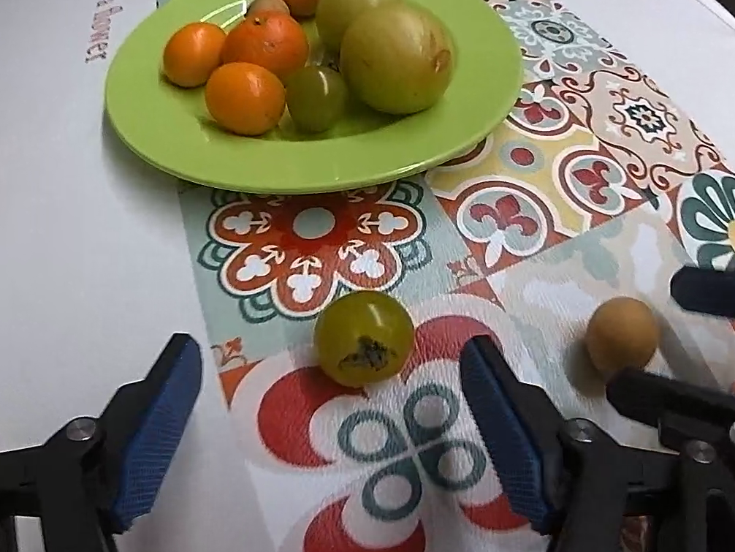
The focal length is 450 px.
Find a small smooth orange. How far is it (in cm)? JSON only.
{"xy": [244, 96], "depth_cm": 17.6}
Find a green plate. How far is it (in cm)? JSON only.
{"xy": [162, 118], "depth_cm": 19.0}
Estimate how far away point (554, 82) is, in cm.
22.2
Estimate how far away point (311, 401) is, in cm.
13.3
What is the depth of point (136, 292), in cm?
15.8
